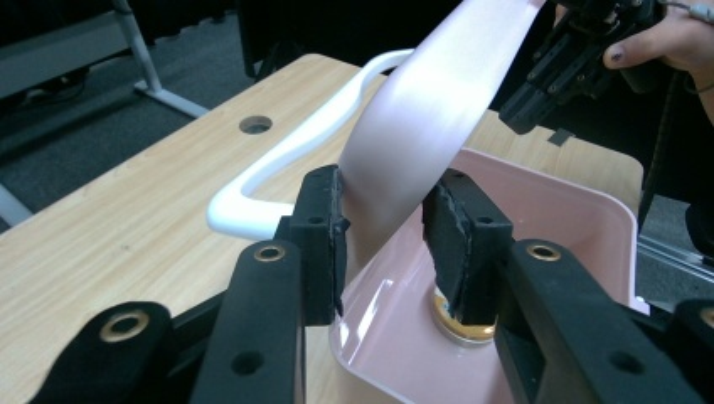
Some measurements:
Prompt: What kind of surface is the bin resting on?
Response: A light wood-look tabletop

Prompt: What's the depth of the spot seen at 430,108 in this frame (cm)?
Response: 9.2

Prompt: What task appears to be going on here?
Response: Handling a pale strip with grippers

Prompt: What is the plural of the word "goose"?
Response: Geese

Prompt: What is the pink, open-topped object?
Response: It is a plastic bin.

